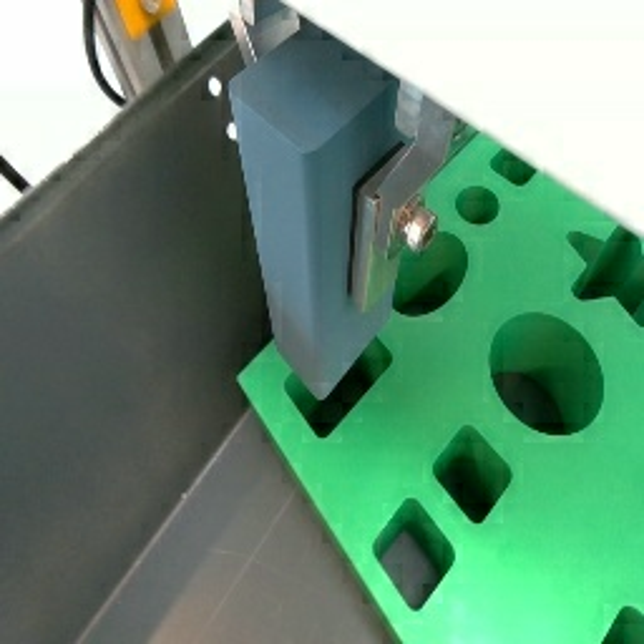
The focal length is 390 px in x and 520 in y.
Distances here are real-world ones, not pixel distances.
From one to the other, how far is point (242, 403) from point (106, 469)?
0.09 meters

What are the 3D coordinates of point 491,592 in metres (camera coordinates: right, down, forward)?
(0.072, 0.083, 0.158)

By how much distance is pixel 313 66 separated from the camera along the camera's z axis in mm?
108

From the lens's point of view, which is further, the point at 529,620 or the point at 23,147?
the point at 23,147

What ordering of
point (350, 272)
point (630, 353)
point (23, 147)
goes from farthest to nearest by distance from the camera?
1. point (23, 147)
2. point (630, 353)
3. point (350, 272)

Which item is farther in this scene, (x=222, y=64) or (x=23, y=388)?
(x=222, y=64)

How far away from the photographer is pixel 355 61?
0.11 metres

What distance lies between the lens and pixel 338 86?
10.3 cm

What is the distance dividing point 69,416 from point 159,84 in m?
0.13

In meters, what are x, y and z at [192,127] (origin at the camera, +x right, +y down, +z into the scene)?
(-0.062, -0.074, 0.198)

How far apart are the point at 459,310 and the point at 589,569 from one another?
10.4 cm

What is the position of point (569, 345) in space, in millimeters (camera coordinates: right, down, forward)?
(137, 10, 209)

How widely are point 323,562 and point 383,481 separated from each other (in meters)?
0.06

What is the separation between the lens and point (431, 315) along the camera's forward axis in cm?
21.7

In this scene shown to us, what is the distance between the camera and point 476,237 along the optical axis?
23.7 cm

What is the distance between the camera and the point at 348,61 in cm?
10.7

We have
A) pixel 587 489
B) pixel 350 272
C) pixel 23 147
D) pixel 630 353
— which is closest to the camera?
pixel 350 272

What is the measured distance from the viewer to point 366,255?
0.414 ft

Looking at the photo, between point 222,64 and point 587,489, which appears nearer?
point 587,489

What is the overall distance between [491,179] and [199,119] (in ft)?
0.60

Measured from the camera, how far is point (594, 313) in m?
0.20

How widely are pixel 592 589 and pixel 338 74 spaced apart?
17.3cm

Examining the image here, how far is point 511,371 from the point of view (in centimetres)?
24.6
